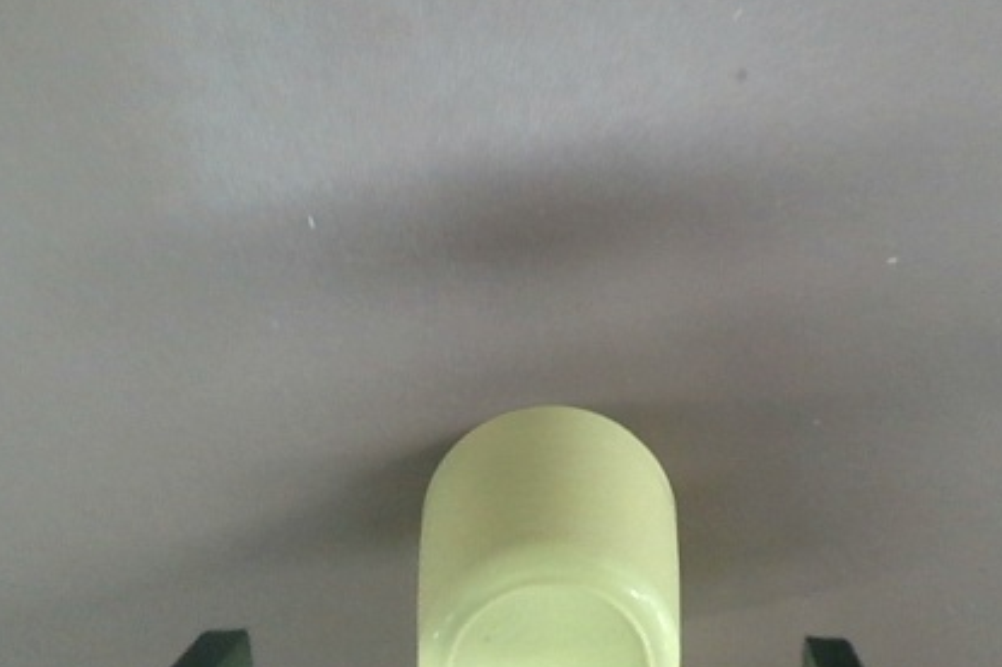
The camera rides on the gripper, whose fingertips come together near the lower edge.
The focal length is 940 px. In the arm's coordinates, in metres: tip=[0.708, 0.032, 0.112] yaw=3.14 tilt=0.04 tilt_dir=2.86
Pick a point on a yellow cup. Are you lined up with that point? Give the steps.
Yellow cup: pixel (547, 603)
Where the gripper would land: (539, 582)
Gap right in the image ≈ 0.001 m
Gap up in the image ≈ -0.005 m
Image right, in the arm's axes = (cos(yaw), sin(yaw)) = (cos(3.14), sin(3.14)) = (-1.000, 0.002)
Image up, in the arm's axes = (-sin(yaw), cos(yaw)) = (-0.002, -1.000)
Move = gap right × image right + gap up × image up = 0.001 × (-1.000, 0.002) + (-0.005) × (-0.002, -1.000) = (-0.001, 0.005) m
New position = tip + move = (0.708, 0.032) + (-0.001, 0.005) = (0.707, 0.037) m
Length of the move = √((-0.001)² + 0.005²) = 0.005 m
Lined up (within 0.02 m)? 0.005 < 0.02, so yes
